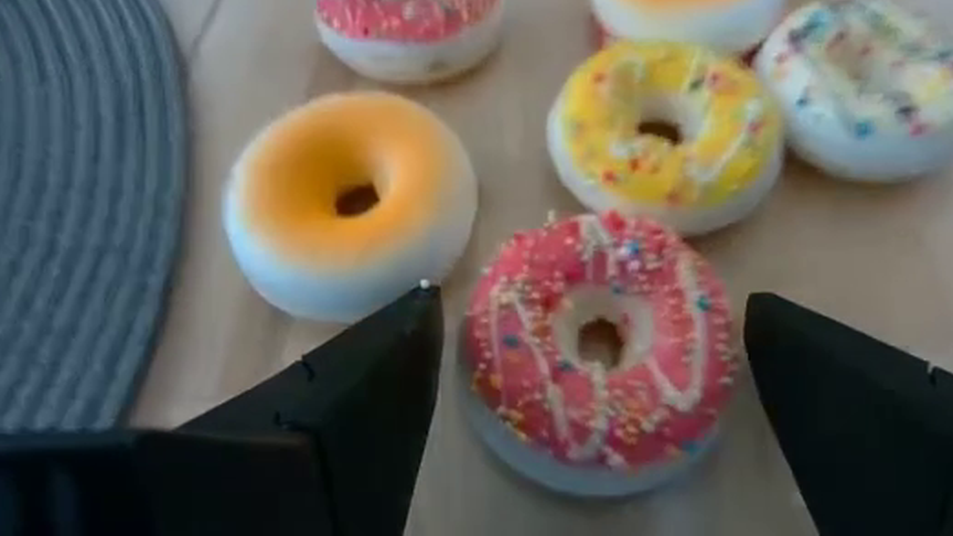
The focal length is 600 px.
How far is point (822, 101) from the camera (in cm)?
12.5
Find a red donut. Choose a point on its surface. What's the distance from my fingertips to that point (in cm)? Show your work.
Where the fingertips would meet: at (604, 315), depth: about 11.0 cm
Red donut: at (622, 418), depth: about 9.1 cm
Ahead = object depth - fingertip depth = 9.1 - 11.0 = -1.9 cm
Right of the fingertips: about 0.1 cm
Down from the fingertips: about 1.3 cm
Total distance = sqrt(ahead^2 + right^2 + down^2) = sqrt((-1.9)^2 + 0.1^2 + 1.3^2) = 2.3 cm
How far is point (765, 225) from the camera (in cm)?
12.9
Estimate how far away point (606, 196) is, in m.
0.116
